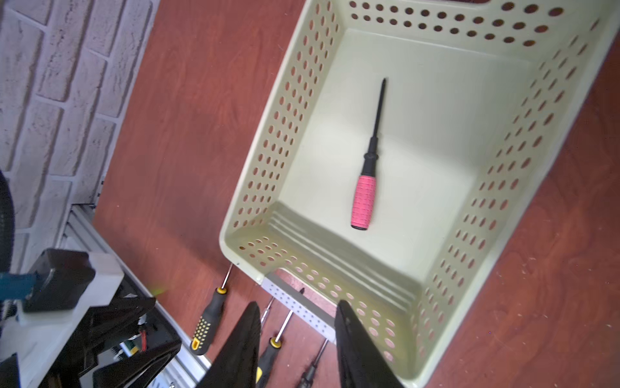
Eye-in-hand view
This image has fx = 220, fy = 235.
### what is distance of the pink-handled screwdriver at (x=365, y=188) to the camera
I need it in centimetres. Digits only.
24.1

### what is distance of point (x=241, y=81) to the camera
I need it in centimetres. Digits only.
33.2

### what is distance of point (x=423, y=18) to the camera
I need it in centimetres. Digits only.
21.2

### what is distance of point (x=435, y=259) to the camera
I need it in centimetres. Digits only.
22.4

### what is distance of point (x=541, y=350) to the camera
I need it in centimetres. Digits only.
19.4

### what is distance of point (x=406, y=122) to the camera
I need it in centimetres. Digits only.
23.9

